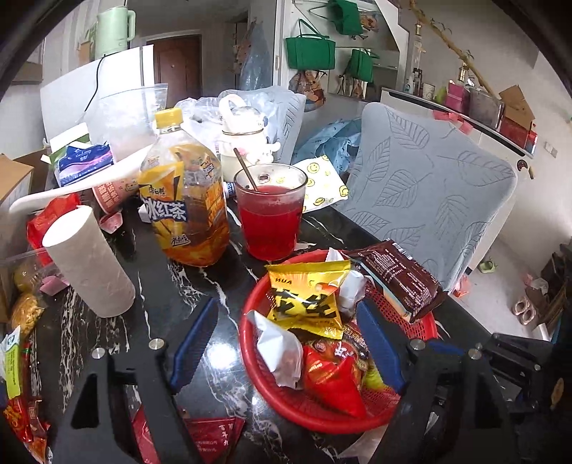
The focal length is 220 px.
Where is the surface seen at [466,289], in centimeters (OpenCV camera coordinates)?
(123.3, 32.6, 108.7)

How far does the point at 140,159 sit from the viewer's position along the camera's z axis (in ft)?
1.183

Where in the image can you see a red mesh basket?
(257,374)

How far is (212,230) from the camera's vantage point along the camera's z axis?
24.8 cm

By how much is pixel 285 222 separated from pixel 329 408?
0.642ft

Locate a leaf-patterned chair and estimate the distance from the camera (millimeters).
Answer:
[428, 185], 433 millimeters

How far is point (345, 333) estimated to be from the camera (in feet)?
0.564

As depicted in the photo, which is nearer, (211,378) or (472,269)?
(211,378)

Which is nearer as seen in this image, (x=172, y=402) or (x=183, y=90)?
(x=172, y=402)

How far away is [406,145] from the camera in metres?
0.455

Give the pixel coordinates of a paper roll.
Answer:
[89,264]

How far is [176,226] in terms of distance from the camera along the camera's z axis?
22.8 centimetres

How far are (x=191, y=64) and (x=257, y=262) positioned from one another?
3832 millimetres

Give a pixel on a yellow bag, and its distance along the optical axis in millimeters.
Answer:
(307,303), 166 millimeters

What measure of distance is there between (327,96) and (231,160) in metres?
1.988

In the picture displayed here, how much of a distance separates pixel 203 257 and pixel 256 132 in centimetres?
26.0

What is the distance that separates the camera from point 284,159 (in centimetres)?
53.4

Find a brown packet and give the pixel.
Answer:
(397, 275)

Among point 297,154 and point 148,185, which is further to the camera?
point 297,154

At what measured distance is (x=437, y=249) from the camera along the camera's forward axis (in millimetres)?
432

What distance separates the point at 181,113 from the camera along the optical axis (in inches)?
7.19

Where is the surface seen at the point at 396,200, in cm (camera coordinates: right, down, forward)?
(27.8, -10.5, 49.4)

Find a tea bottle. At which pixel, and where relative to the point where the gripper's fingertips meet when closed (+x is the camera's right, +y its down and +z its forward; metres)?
(185,207), offset (-0.102, -0.070, 0.078)
